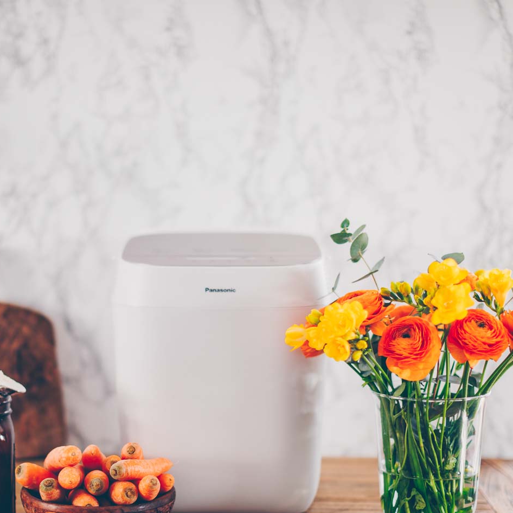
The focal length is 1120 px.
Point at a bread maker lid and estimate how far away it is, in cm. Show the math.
Position in the image: (221, 271)
Opposite edges: (118, 271), (323, 271)
Size in the image = 323 - 118 = 205 px
Real size: about 24.3 cm
Distance = focal length * real size / size in the image = 1120 * 24.3 / 205 = 132.8 cm
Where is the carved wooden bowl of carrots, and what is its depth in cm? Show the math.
Position in the image: (99, 497)
Opposite edges: (21, 488), (172, 506)
Size in the image = sqrt((172 - 21)^2 + (506 - 488)^2) = 152 px
Real size: about 16.9 cm
Distance = focal length * real size / size in the image = 1120 * 16.9 / 152 = 124.5 cm
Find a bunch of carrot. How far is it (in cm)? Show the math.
Position in the image: (96, 476)
Opposite edges: (15, 476), (173, 478)
Size in the image = sqrt((173 - 15)^2 + (478 - 476)^2) = 158 px
Real size: about 17.7 cm
Distance = focal length * real size / size in the image = 1120 * 17.7 / 158 = 125.5 cm
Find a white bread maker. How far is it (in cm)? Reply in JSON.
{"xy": [220, 367], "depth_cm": 132.4}
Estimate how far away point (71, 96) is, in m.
1.620
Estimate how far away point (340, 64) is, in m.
1.589
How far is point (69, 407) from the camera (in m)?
1.675
